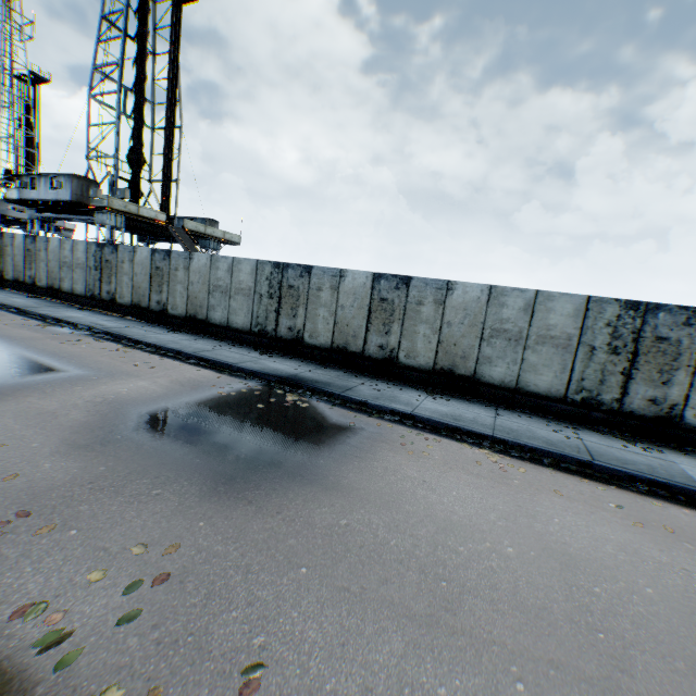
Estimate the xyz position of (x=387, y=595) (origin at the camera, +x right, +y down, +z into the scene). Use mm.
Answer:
(380, 2369, 3332)

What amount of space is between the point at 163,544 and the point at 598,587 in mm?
4687

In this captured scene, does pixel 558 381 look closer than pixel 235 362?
Yes

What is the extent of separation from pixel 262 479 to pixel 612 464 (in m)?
6.75

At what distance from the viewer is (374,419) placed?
8156 mm

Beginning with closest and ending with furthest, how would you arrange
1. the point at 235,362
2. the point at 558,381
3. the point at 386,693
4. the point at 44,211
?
the point at 386,693, the point at 558,381, the point at 235,362, the point at 44,211

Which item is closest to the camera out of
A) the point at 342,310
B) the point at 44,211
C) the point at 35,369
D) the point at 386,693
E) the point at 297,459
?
the point at 386,693

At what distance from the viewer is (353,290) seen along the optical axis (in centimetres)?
1196

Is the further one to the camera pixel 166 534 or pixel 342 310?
pixel 342 310

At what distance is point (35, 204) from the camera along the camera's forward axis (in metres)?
27.7

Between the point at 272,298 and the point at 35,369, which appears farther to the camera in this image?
the point at 272,298

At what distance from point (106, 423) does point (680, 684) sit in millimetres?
7759

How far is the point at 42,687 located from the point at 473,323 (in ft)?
34.1

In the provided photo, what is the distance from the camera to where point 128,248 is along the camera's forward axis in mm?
16656

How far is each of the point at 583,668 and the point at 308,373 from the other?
8.75m

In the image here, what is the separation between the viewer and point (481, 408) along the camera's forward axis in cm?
965

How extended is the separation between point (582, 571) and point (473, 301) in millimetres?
7548

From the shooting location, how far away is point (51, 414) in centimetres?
607

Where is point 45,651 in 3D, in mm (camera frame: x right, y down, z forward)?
(-2137, 2144, 2455)

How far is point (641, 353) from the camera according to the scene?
28.9 feet

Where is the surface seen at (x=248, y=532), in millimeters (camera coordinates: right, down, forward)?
(-1117, 2069, 3906)

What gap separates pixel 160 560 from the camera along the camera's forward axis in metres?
3.36

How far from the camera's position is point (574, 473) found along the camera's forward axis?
6.71 metres
